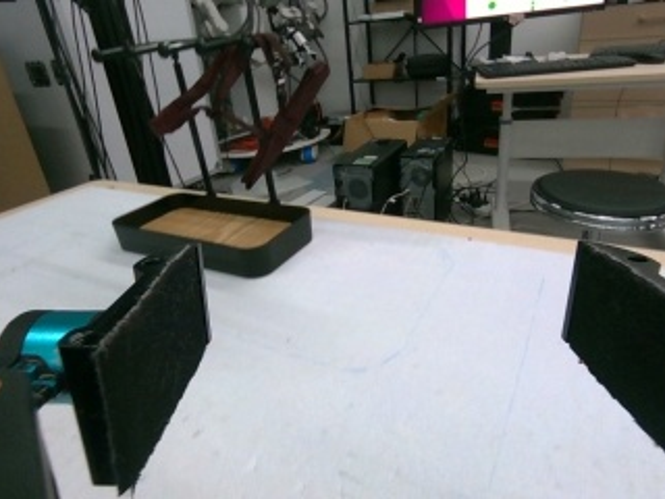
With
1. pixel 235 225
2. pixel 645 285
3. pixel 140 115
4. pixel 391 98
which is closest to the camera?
pixel 645 285

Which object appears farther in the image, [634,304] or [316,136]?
[316,136]

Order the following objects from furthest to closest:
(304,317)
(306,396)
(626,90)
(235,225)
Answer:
(626,90)
(235,225)
(304,317)
(306,396)

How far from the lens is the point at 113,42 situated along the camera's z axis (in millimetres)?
1328

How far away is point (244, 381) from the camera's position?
10.97 inches

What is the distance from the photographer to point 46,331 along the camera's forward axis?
7.4 centimetres

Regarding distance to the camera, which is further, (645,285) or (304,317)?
(304,317)

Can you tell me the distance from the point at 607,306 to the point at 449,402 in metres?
0.176

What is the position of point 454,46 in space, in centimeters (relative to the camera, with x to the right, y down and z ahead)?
(80.1, -133.3, 294.9)

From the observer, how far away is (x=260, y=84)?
3256mm

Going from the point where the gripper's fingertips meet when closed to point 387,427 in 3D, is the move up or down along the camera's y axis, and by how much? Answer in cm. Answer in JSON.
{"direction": "down", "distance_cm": 8.7}

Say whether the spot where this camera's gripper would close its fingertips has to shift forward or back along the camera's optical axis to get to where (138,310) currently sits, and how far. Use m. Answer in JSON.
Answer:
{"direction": "back", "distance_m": 0.041}

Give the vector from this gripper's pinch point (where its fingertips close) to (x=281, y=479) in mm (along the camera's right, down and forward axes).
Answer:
(-35, 103, 103)

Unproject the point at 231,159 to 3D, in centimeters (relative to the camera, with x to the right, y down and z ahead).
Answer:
(-68.8, -62.0, 310.5)

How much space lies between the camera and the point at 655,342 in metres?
0.075

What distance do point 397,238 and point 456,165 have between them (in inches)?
93.87

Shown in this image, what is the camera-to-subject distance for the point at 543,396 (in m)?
0.244

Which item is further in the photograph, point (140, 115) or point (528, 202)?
point (528, 202)

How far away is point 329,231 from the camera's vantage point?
1.520 feet

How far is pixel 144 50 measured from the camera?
439mm

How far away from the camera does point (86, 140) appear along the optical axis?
131.4 centimetres

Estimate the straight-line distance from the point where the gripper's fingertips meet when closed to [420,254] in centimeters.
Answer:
29.8

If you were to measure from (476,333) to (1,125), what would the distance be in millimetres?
2078

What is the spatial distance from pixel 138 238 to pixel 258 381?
243mm

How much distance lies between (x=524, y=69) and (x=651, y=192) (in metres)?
0.525

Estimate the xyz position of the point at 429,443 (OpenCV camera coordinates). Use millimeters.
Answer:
(48, 97, 225)

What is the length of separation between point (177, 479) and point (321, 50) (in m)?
3.651
